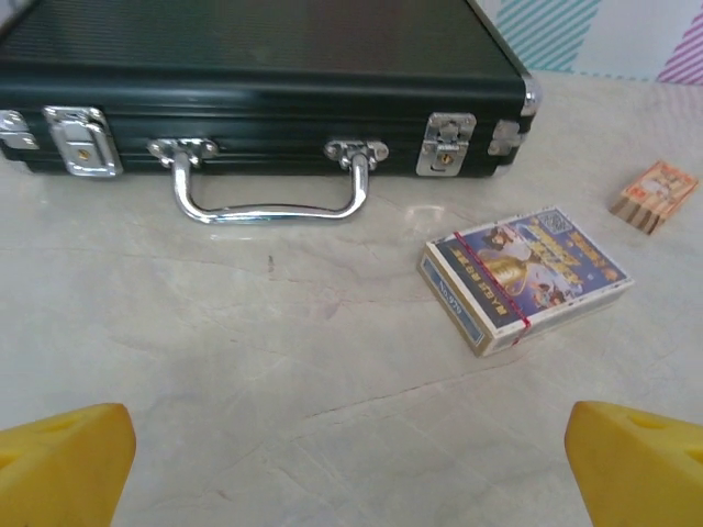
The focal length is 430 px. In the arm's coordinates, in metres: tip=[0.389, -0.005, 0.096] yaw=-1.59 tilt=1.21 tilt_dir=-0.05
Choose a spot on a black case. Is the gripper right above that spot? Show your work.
Black case: pixel (254, 66)
Spot straight below the gripper: (326, 517)
Gap right in the image ≈ -0.047 m
Gap up in the image ≈ 0.186 m
Image right, in the arm's axes = (cos(yaw), sin(yaw)) = (cos(-1.59), sin(-1.59)) = (-0.019, -1.000)
Image up, in the arm's axes = (-sin(yaw), cos(yaw)) = (1.000, -0.019)
Move = gap right · image right + gap up · image up = -0.047 · (-0.019, -1.000) + 0.186 · (1.000, -0.019) = (0.187, 0.043) m
Target = tip + move = (0.389, -0.005) + (0.187, 0.043) = (0.576, 0.038) m
Distance to move = √(0.187² + 0.043²) = 0.192 m
Lined up (within 0.02 m)? 0.192 ≥ 0.02, so no
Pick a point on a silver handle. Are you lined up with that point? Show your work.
Silver handle: pixel (269, 212)
Spot straight below the gripper: (326, 517)
Gap right in the image ≈ -0.035 m
Gap up in the image ≈ 0.139 m
Image right, in the arm's axes = (cos(yaw), sin(yaw)) = (cos(-1.59), sin(-1.59)) = (-0.019, -1.000)
Image up, in the arm's axes = (-sin(yaw), cos(yaw)) = (1.000, -0.019)
Move = gap right · image right + gap up · image up = -0.035 · (-0.019, -1.000) + 0.139 · (1.000, -0.019) = (0.140, 0.032) m
Target = tip + move = (0.389, -0.005) + (0.140, 0.032) = (0.529, 0.027) m
Distance to move = √(0.140² + 0.032²) = 0.144 m
Lined up (within 0.02 m)? 0.144 ≥ 0.02, so no
